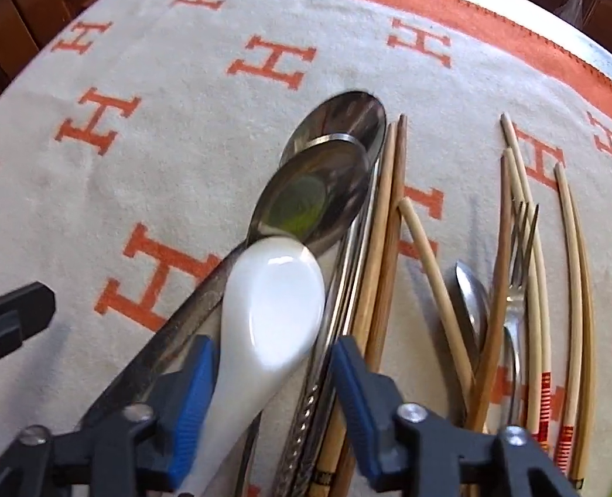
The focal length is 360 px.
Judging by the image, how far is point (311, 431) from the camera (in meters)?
0.120

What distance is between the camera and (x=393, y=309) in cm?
14.3

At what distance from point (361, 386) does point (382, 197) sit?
93 mm

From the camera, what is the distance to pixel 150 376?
0.412 feet

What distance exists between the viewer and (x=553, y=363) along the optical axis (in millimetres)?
136

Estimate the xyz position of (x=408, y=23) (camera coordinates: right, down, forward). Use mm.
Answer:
(81, -169, 224)

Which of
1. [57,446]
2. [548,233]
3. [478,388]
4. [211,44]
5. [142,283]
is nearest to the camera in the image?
[57,446]

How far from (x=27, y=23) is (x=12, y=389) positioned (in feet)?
1.205

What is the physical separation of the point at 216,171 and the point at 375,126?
7.7cm

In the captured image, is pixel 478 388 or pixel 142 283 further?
pixel 142 283

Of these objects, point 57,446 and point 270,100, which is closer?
point 57,446

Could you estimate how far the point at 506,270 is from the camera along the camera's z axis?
0.128 m

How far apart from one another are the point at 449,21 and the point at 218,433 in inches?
12.42

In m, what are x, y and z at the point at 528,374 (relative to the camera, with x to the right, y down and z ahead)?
(0.104, 0.057, 0.134)

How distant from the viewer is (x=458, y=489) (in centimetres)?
5.3

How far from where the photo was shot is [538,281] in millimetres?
147

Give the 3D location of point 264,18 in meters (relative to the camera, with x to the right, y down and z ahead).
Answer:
(-0.026, -0.164, 0.216)

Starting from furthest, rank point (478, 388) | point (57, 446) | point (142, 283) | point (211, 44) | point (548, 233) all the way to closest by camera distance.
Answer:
point (211, 44)
point (548, 233)
point (142, 283)
point (478, 388)
point (57, 446)

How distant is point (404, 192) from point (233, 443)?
13.1cm

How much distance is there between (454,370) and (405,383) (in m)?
0.023

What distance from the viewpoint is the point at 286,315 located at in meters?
0.122

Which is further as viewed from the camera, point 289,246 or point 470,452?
point 289,246

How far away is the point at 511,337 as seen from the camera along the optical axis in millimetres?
139
